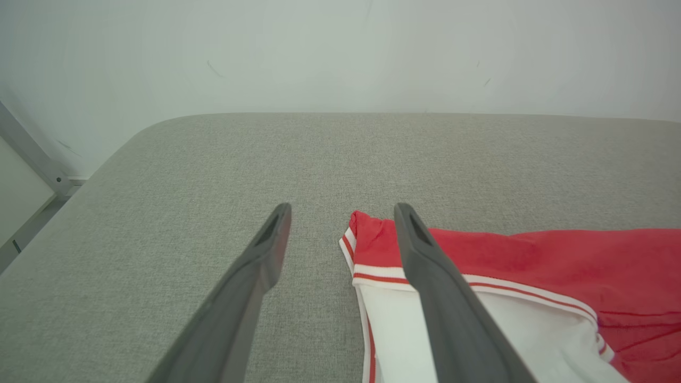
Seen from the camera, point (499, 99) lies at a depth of 22.7 inches.
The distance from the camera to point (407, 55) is 20.2 inches.
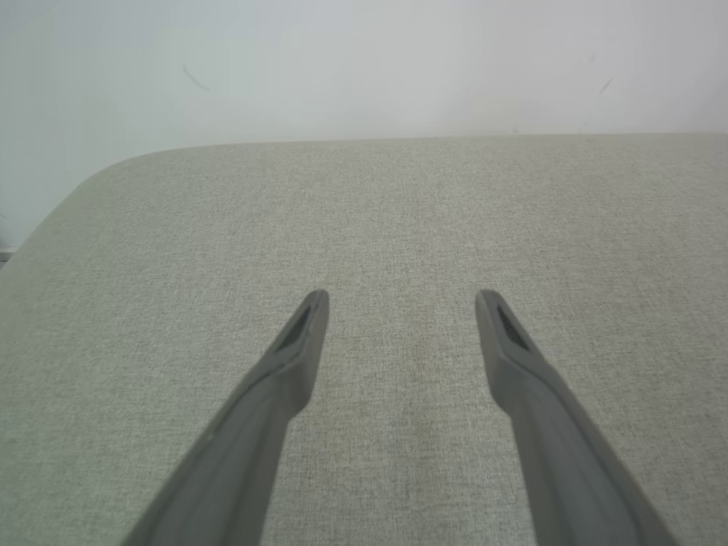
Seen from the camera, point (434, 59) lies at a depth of 18.7 inches.
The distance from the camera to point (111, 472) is 7.3 inches.
